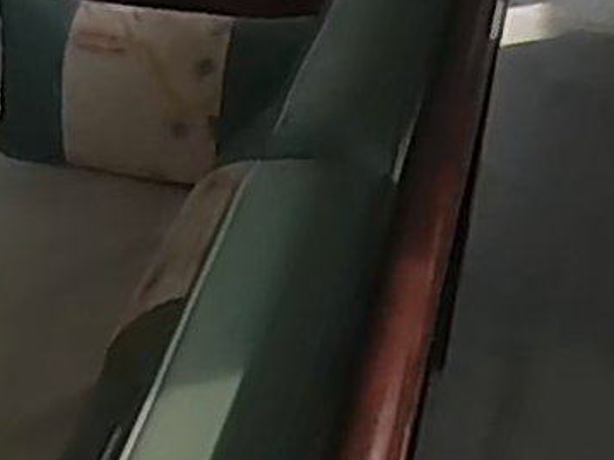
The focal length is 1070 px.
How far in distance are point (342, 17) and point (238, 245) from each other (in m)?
0.35

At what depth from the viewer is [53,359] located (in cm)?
144.9

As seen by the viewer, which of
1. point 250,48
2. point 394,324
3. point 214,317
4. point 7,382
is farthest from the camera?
point 250,48

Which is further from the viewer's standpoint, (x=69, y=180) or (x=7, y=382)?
(x=69, y=180)

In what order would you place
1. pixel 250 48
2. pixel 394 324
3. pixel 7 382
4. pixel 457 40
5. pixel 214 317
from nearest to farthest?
pixel 394 324, pixel 214 317, pixel 457 40, pixel 7 382, pixel 250 48

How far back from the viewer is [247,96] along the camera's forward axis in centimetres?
155.9

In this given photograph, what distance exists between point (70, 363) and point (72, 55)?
0.45 metres

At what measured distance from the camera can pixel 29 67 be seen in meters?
1.64

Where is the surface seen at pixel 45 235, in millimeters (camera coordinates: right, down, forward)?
(-398, 9, 1605)

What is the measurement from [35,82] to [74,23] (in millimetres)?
141

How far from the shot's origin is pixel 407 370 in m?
0.62

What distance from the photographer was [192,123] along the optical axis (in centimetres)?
156.4

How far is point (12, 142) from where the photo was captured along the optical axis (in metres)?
1.67

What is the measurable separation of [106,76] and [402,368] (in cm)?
104.2

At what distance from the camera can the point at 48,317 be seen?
150.1 centimetres

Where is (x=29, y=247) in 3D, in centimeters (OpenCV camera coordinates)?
(-41.4, 2.7, 157.8)

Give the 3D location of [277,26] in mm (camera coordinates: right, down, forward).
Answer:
(-42, -295, 1552)

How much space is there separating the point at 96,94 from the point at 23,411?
47.6 centimetres

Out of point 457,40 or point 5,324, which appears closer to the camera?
point 457,40

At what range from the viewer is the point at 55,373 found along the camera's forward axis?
1.44m

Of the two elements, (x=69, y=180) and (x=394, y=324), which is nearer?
(x=394, y=324)

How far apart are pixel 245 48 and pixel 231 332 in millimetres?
892

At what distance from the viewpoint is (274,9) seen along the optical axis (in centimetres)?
185.4
